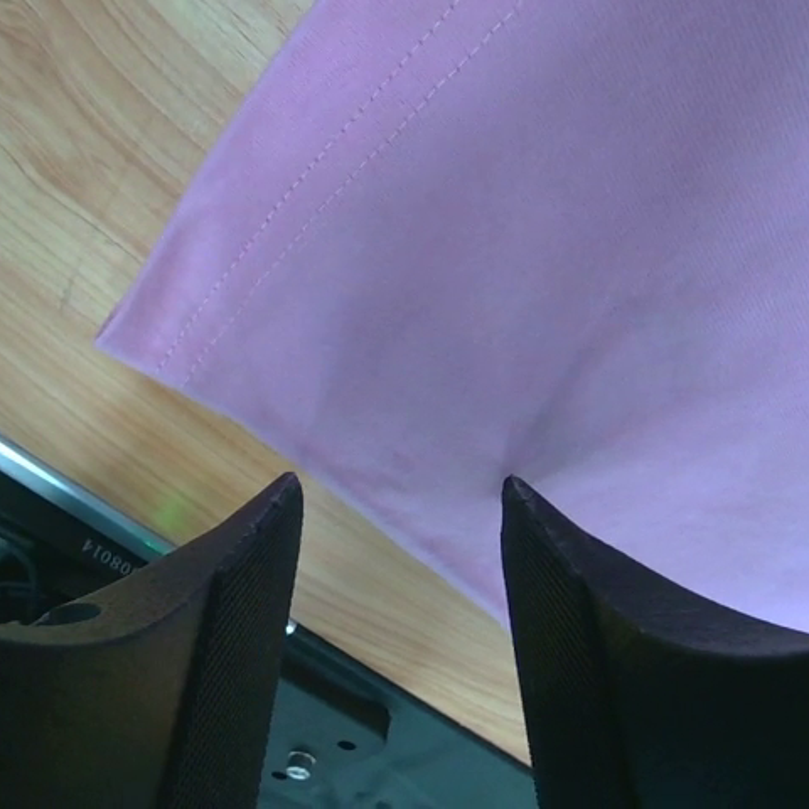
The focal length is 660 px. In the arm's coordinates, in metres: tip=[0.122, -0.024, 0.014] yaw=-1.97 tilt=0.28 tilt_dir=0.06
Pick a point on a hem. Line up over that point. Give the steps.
Hem: pixel (359, 489)
Going straight down, the gripper lands at: (404, 472)
Gap right in the picture ≈ -0.011 m
Gap up in the picture ≈ -0.007 m
Picture right, in the arm's axes = (cos(yaw), sin(yaw)) = (cos(-1.97), sin(-1.97)) = (-0.389, -0.921)
Picture up, in the arm's axes = (-sin(yaw), cos(yaw)) = (0.921, -0.389)
Move = gap right × picture right + gap up × picture up = -0.011 × (-0.389, -0.921) + (-0.007) × (0.921, -0.389) = (-0.002, 0.013) m
Goal = tip + move = (0.122, -0.024) + (-0.002, 0.013) = (0.120, -0.011) m
Distance to move = √((-0.002)² + 0.013²) = 0.013 m
Lined up to begin with (within 0.02 m)? 0.013 < 0.02, so yes
